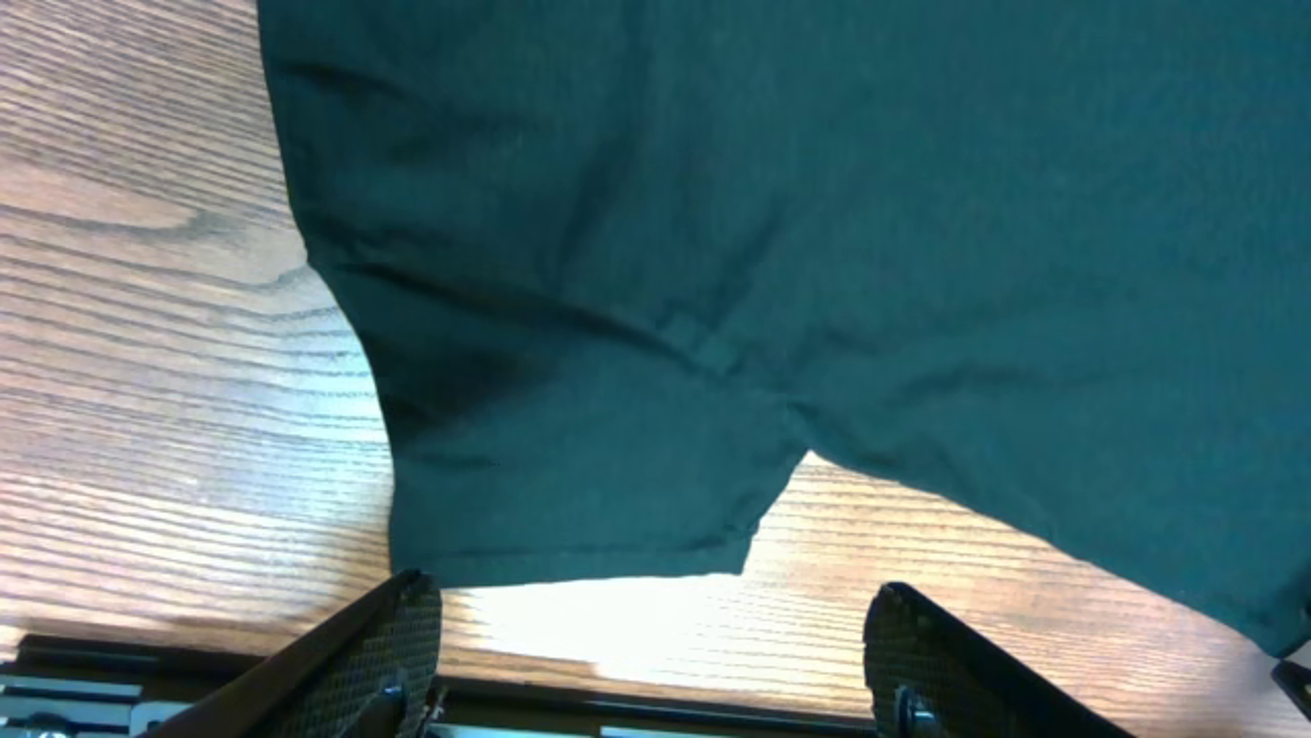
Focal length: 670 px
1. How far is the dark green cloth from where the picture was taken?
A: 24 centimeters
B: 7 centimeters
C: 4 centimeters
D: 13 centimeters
A
